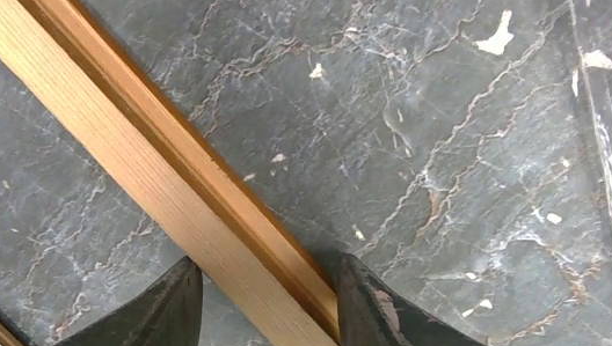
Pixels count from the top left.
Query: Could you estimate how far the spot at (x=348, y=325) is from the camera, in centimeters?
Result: About 12.3cm.
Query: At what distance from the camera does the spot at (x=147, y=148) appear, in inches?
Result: The camera is 5.4in from the spot at (x=147, y=148).
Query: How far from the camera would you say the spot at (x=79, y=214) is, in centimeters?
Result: The depth is 15.5cm.
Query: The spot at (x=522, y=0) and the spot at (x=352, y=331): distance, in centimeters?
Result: It comes to 9.1cm.
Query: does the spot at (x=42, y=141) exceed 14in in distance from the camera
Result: No
